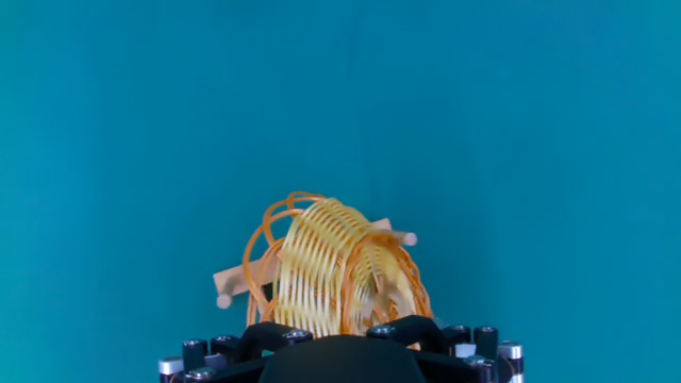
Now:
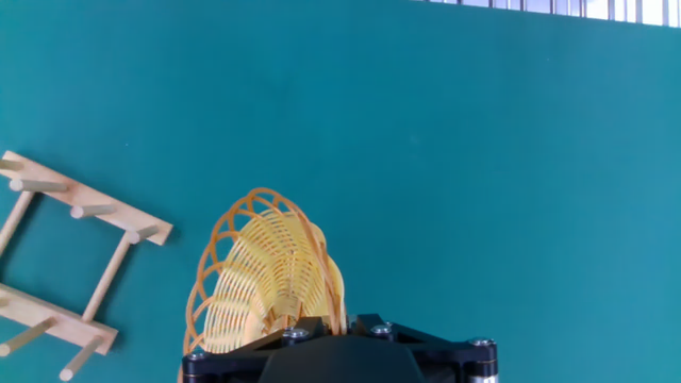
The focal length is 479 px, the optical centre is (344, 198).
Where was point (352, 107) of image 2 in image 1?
[435, 53]
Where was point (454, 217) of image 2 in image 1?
[567, 154]
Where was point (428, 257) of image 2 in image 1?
[548, 203]
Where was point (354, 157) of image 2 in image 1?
[448, 108]
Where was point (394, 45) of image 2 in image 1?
out of view
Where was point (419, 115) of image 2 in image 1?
[508, 48]
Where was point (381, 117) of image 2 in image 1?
[468, 58]
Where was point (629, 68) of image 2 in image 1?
out of view
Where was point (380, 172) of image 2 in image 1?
[479, 119]
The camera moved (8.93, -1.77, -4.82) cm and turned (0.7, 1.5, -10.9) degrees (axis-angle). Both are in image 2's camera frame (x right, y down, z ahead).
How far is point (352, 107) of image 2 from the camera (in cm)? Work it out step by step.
Same point in image 1: (435, 53)
Lens distortion: small
Corrected for the turn = (435, 53) rotated by (-0.7, -1.5, 10.9) degrees = (447, 79)
Shift in x = 447 - 352 = 95 px
Pixels from centre = 447 - 344 = 103 px
Depth = (focal length · move right - pixels from centre · move ahead) / shift = (479 · 8.93 - 103 · (-4.82)) / 95 = (4277.47 - (-496.46)) / 95 = 4773.93 / 95 = 50.3 cm
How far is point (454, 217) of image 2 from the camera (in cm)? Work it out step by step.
Same point in image 1: (567, 154)
Lens distortion: small
Corrected for the turn = (567, 154) rotated by (-0.7, -1.5, 10.9) degrees = (556, 202)
Shift in x = 556 - 454 = 102 px
Pixels from centre = 556 - 344 = 212 px
Depth = (focal length · move right - pixels from centre · move ahead) / shift = (479 · 8.93 - 212 · (-4.82)) / 102 = (4277.47 - (-1021.84)) / 102 = 5299.31 / 102 = 52.0 cm
